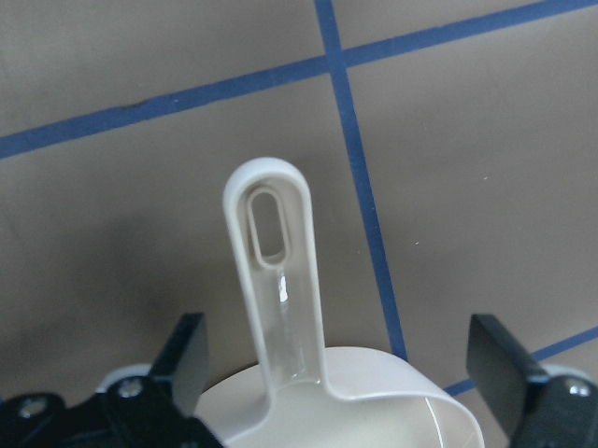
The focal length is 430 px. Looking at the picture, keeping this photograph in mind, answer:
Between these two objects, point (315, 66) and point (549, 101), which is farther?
point (549, 101)

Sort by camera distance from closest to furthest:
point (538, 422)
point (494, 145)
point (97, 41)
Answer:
point (538, 422) → point (97, 41) → point (494, 145)

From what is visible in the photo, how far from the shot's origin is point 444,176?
26.4cm

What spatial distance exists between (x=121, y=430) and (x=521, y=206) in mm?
268

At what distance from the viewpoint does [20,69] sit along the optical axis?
20.7cm

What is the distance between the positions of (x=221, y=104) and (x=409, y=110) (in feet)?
0.353

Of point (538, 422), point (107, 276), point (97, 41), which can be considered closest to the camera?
point (538, 422)

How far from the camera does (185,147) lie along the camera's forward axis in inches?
9.02

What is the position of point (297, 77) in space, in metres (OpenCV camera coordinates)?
(-0.003, -0.079, 0.235)

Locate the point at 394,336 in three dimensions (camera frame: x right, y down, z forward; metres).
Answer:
(0.059, 0.073, 0.278)

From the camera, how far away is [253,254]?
0.248 m

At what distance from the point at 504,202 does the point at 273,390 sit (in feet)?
0.603

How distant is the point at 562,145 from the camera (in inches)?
10.92

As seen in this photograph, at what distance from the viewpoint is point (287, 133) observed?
0.239 metres

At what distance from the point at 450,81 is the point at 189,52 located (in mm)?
149

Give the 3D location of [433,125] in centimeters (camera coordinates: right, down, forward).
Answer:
(7.7, -5.8, 25.6)

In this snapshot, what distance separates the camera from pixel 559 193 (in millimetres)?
284

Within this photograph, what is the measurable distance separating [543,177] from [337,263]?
14.6 centimetres

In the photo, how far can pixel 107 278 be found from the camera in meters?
0.234

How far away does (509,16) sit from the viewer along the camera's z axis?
0.254 meters

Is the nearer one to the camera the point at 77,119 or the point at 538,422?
the point at 538,422

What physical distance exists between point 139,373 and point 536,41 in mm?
280

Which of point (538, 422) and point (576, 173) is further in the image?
point (576, 173)
